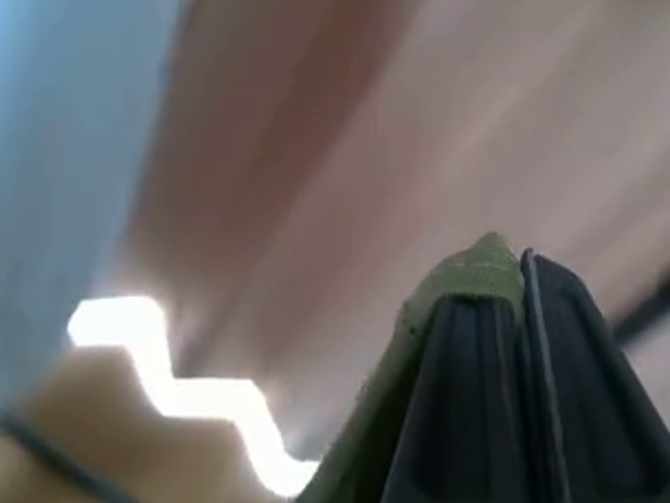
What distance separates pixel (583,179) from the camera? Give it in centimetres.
Roughly 69.9 centimetres.

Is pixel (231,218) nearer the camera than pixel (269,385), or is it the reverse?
Pixel (231,218) is closer.

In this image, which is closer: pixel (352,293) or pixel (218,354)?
I'd say pixel (352,293).

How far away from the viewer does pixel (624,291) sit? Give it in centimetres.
It's roughly 74.2 centimetres from the lens.

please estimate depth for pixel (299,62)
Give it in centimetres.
Somewhere near 76.0 centimetres.

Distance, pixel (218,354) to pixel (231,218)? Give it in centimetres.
My estimate is 24.5 centimetres.

